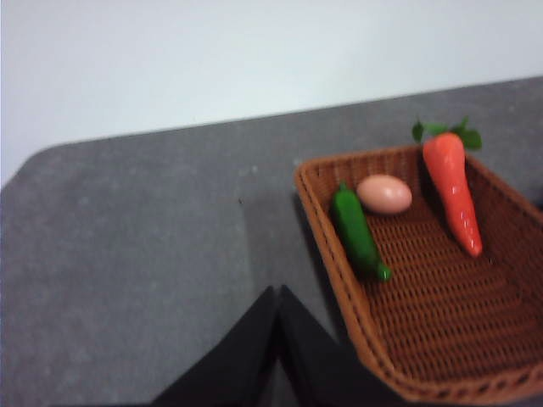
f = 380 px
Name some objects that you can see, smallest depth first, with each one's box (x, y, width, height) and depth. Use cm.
1. brown wooden tray: [295, 146, 248, 258], 31.2 cm
2. green cucumber: [331, 181, 61, 100], 38.8 cm
3. red chili pepper: [423, 132, 59, 125], 40.8 cm

